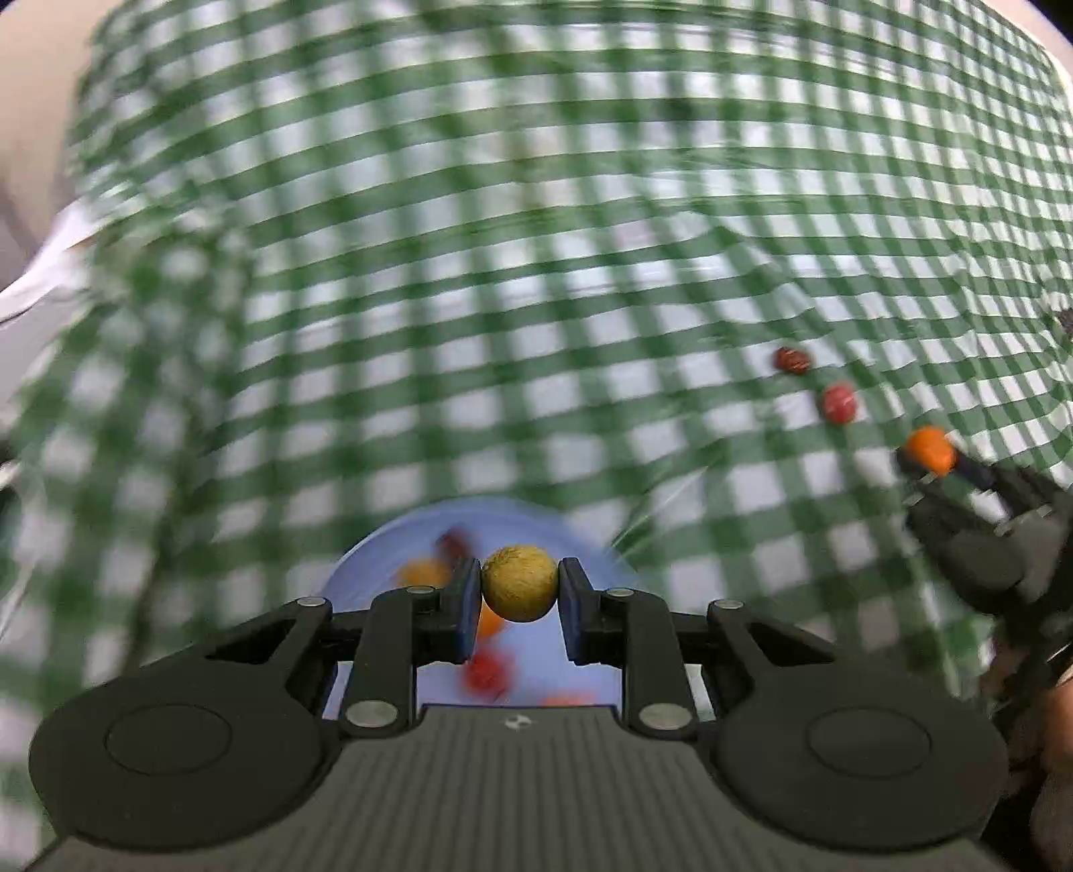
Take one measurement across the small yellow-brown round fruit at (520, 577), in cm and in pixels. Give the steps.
Physical span ≈ 2.1 cm
Edges: (520, 545), (520, 622)
Span in pixels = 622 − 545 = 77 px
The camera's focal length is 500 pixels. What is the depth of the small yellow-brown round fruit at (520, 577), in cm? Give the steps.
Depth = focal length × physical span ÷ span in pixels = 500 × 2.1 ÷ 77 = 13.6 cm
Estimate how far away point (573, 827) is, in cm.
4.0
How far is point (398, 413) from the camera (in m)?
0.362
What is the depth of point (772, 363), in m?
0.371
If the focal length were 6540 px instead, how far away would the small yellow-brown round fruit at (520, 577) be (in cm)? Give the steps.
Depth = focal length × physical span ÷ span in pixels = 6540 × 2.1 ÷ 77 = 178.4 cm
